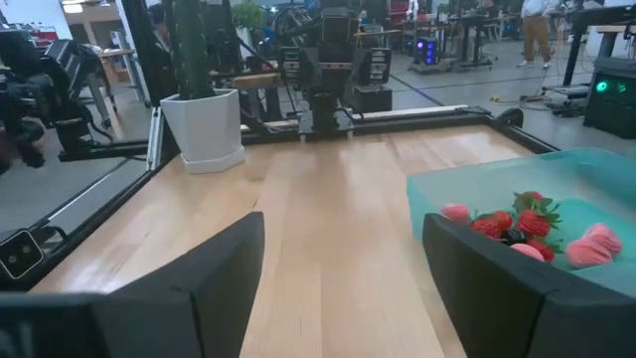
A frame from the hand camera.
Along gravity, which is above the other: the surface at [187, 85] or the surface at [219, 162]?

surface at [187, 85]

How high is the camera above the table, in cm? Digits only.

24

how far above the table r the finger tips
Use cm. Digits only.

17

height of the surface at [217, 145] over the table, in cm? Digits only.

5

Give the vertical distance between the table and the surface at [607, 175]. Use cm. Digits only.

5

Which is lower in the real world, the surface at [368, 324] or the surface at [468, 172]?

surface at [368, 324]

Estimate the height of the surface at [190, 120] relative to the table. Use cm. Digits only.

10

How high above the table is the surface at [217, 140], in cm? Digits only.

6

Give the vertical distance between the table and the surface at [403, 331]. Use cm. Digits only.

0

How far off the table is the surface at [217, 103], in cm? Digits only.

13

